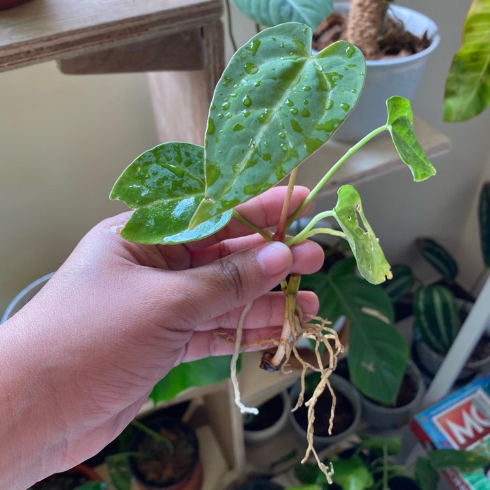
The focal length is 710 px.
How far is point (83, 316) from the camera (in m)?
0.401
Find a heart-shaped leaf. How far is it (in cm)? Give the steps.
Position in the image: (274, 113)
Edges: (191, 225), (336, 42)
Span in pixels = √((336 - 191)² + (225 - 42)²) = 233 px
Actual span ≈ 10.8 cm
Depth = focal length · actual span / span in pixels = 710 · 10.8 / 233 = 32.9 cm
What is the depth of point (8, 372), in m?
0.396
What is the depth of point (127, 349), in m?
0.407
